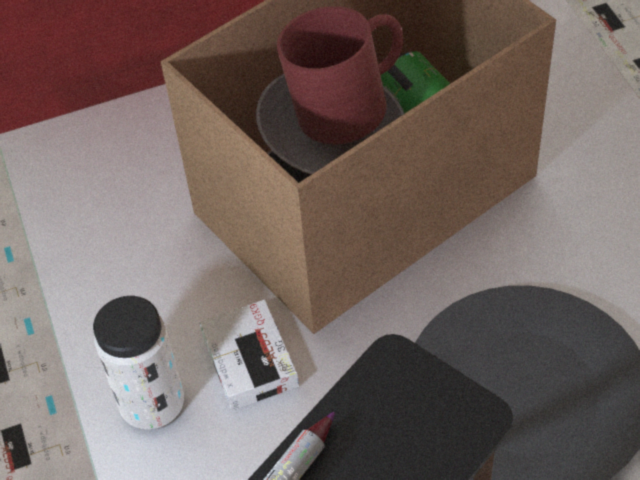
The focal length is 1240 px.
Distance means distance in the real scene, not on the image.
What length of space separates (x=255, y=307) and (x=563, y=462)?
12.61 inches

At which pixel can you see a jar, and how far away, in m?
[138,362], 1.051 m

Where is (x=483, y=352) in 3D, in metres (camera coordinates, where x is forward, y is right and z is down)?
(1.172, 0.154, 0.106)

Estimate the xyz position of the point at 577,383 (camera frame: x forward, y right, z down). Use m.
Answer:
(1.146, 0.237, 0.132)

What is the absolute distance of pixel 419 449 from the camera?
863mm

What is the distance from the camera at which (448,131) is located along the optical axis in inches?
44.35

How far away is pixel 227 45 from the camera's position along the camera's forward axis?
1.16 meters

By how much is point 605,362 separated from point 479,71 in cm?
29.5

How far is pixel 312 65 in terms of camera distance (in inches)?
46.59

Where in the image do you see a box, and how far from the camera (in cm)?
[249, 354], 115.8 cm

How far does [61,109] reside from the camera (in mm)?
1760

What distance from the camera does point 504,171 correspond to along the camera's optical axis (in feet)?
4.10

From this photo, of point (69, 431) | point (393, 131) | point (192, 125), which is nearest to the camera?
point (393, 131)

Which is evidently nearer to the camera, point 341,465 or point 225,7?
point 341,465

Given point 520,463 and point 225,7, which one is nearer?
point 520,463

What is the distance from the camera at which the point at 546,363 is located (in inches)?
45.70

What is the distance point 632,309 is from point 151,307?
0.47 metres

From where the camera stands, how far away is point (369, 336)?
3.919 ft

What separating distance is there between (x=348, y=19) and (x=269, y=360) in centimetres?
32.2
